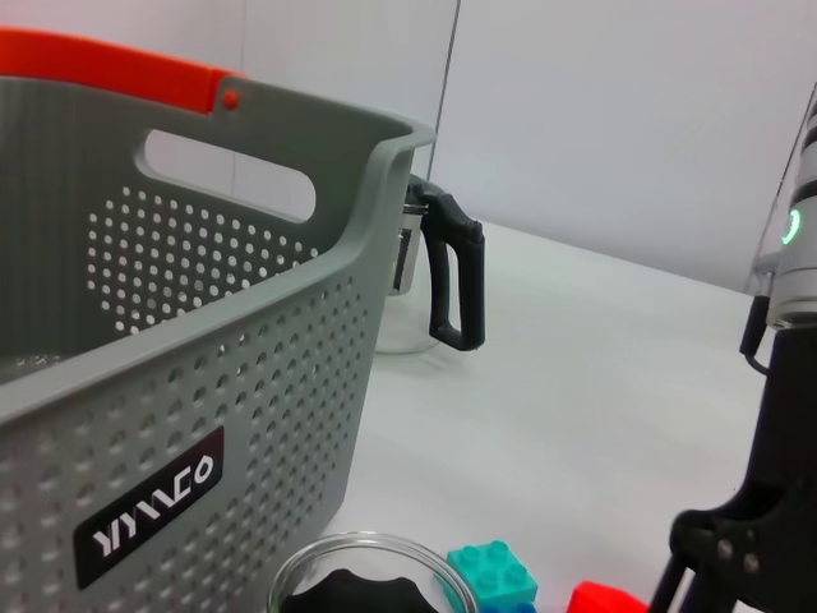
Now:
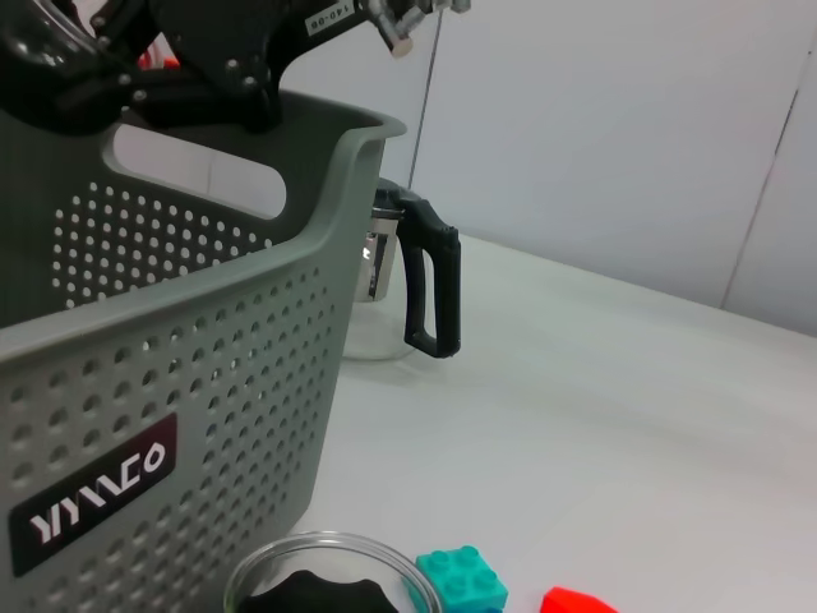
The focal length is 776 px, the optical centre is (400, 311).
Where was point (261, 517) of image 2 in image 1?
[299, 517]
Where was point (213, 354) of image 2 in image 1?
[256, 367]
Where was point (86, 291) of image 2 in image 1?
[120, 293]
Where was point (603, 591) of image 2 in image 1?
[631, 584]
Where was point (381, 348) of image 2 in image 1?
[406, 341]
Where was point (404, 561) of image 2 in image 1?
[437, 559]
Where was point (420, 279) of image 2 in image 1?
[444, 272]
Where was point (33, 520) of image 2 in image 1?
[96, 536]
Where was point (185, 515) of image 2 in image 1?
[231, 521]
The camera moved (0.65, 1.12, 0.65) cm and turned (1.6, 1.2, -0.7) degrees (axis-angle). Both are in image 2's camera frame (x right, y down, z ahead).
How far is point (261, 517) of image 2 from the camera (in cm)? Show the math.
Same point in image 1: (299, 517)
Lens distortion: small
Without the rotation = (299, 517) rotated by (-1.6, -1.2, 0.7) degrees = (279, 540)
Parallax in y = 540 − 517 = 23 px
Pixels from centre = 540 − 311 = 229 px
Depth = (focal length × move down − pixels from centre × move ahead) ÷ parallax = (776 × 1.12 − 229 × 0.65) ÷ 23 = (869.12 − 148.85) ÷ 23 = 720.27 ÷ 23 = 31.3 cm
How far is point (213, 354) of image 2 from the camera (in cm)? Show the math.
Same point in image 1: (256, 367)
Lens distortion: small
Without the rotation = (256, 367) rotated by (-1.6, -1.2, 0.7) degrees = (238, 387)
Parallax in y = 387 − 354 = 33 px
Pixels from centre = 387 − 311 = 76 px
Depth = (focal length × move down − pixels from centre × move ahead) ÷ parallax = (776 × 1.12 − 76 × 0.65) ÷ 33 = (869.12 − 49.4) ÷ 33 = 819.72 ÷ 33 = 24.8 cm
